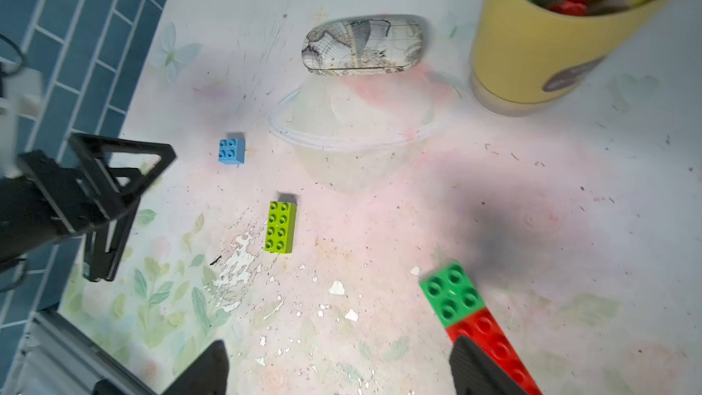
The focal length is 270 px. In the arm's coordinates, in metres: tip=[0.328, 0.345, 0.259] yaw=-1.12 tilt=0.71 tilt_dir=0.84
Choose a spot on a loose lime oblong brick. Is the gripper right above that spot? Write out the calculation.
Loose lime oblong brick: at (280, 227)
Spot straight below the gripper: (397, 277)
Offset right in the image ≈ -0.151 m
Offset up in the image ≈ 0.057 m
Image right, in the arm's axes = (cos(yaw), sin(yaw)) = (cos(-1.12), sin(-1.12)) = (0.436, -0.900)
Image up, in the arm's axes = (-sin(yaw), cos(yaw)) = (0.900, 0.436)
Move = offset right × image right + offset up × image up = -0.151 × (0.436, -0.900) + 0.057 × (0.900, 0.436) = (-0.015, 0.161) m
Goal = tip + move = (0.328, 0.345) + (-0.015, 0.161) = (0.313, 0.506) m
Length of the move = √((-0.015)² + 0.161²) = 0.162 m
Lined up (within 0.02 m)? 0.162 ≥ 0.02, so no
